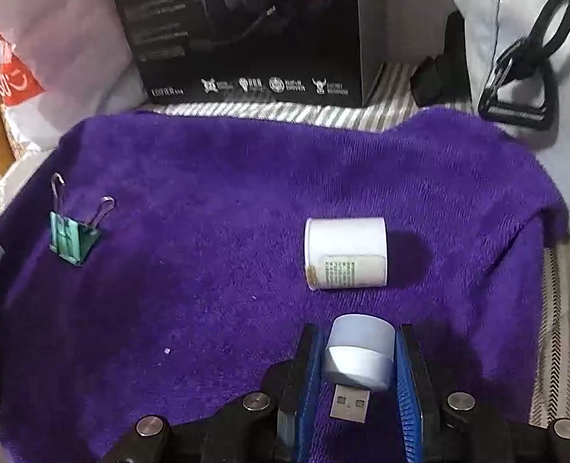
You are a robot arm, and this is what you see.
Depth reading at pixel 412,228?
Roughly 6.0 in
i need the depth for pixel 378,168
Roughly 6.2 in
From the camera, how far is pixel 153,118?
Roughly 8.7 in
